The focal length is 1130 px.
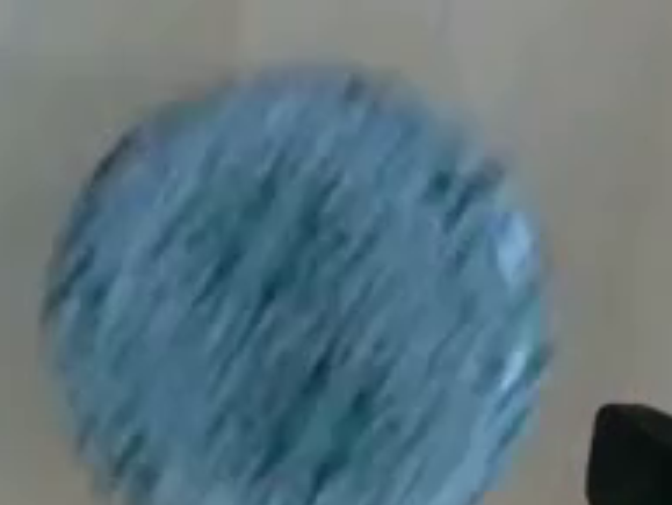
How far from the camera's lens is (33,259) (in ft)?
0.561

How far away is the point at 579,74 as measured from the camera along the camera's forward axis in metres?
0.182

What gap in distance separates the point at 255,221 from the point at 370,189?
0.014 meters

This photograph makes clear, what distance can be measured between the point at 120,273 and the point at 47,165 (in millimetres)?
47

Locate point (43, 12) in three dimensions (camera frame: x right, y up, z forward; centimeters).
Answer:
(-4.6, 3.8, 17.3)

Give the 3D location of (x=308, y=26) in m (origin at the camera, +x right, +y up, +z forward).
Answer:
(-0.005, 0.035, 0.178)

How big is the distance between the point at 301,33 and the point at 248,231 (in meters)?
0.054

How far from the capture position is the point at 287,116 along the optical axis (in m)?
0.135

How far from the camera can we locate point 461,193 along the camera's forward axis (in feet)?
0.454

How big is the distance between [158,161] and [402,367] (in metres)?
0.037

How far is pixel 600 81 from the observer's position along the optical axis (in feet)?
0.597

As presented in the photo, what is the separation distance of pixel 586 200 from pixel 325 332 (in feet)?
0.205

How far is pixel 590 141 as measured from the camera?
18.1 centimetres

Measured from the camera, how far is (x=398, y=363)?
0.136 metres

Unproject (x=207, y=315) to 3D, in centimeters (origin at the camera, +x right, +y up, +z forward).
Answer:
(-1.5, -0.7, 13.3)

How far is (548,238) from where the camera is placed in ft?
0.589

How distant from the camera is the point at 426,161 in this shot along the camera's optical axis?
0.138 metres
